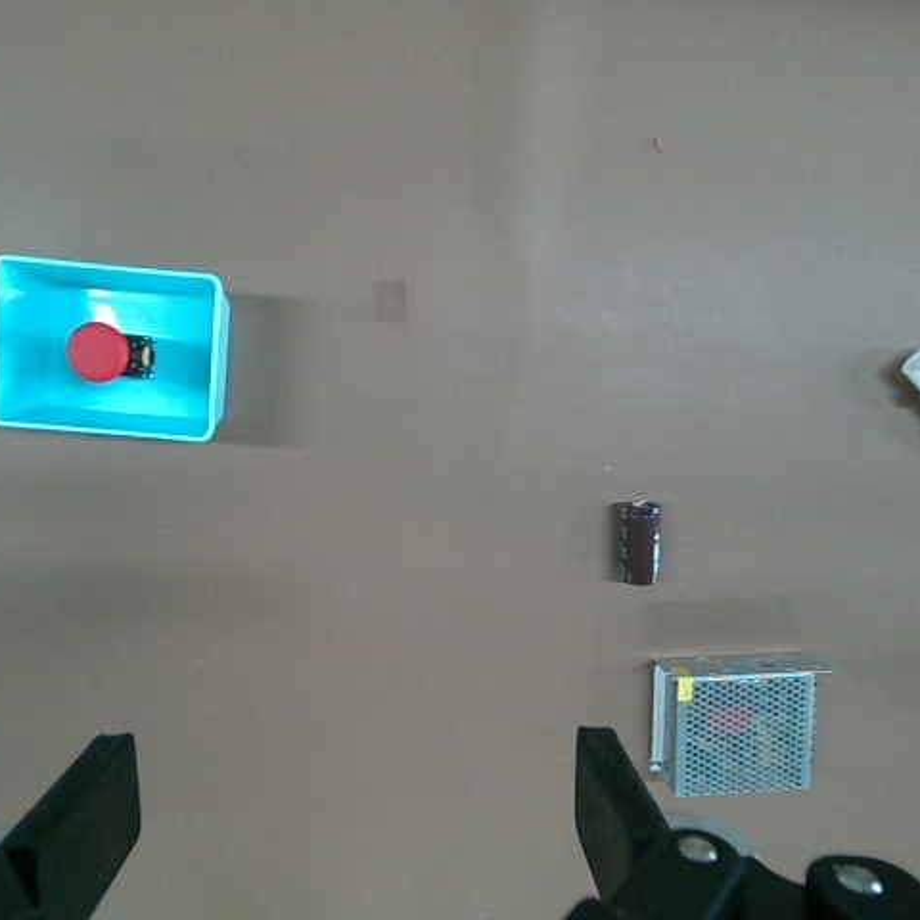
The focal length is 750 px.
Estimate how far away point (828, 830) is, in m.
0.632
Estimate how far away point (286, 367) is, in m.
0.557
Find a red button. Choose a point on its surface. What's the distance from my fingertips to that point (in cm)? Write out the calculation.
Where the fingertips would meet: at (361, 749), depth ~ 16.4 cm
Red button: at (98, 349), depth ~ 47.1 cm
Ahead = object depth - fingertip depth = 47.1 - 16.4 = 30.7 cm
Right of the fingertips ~ -18.7 cm
Down from the fingertips ~ -13.8 cm
Distance = sqrt(ahead**2 + right**2 + down**2) = sqrt(30.7**2 + (-18.7)**2 + (-13.8)**2) = 38.5 cm
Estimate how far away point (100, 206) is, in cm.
53.5
